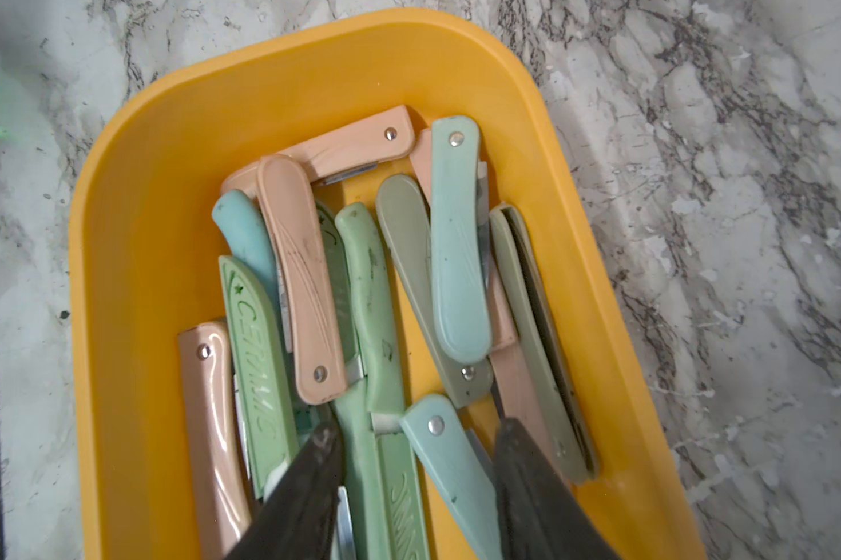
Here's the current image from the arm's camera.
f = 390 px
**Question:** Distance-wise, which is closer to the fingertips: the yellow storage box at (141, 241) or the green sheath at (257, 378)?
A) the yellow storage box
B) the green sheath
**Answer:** B

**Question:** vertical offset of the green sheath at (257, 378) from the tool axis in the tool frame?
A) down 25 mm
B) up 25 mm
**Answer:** A

